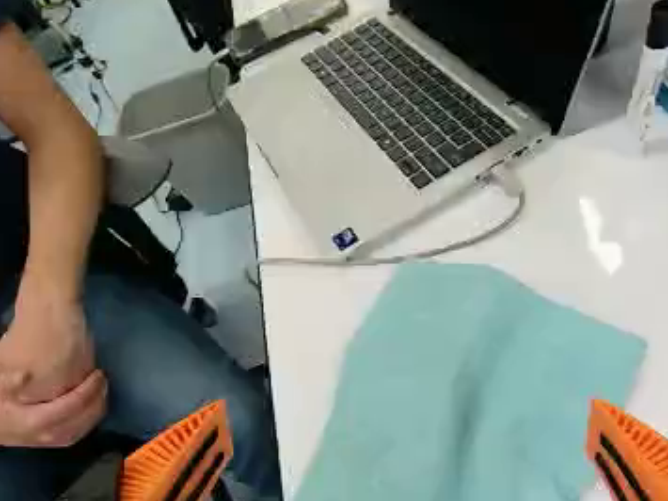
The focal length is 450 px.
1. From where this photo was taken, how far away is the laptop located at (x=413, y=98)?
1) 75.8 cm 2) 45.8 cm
2)
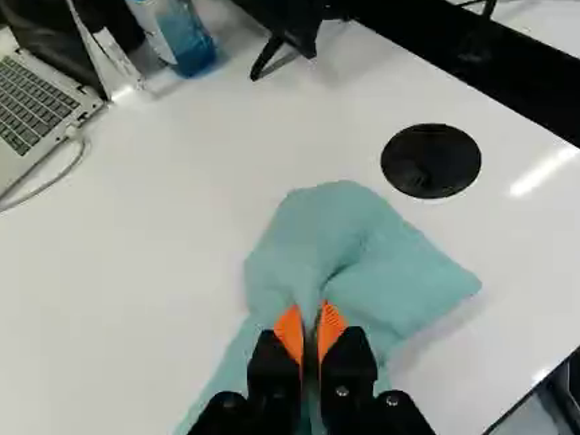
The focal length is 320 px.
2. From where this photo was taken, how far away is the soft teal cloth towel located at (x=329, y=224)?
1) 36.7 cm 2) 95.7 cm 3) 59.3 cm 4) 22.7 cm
4)
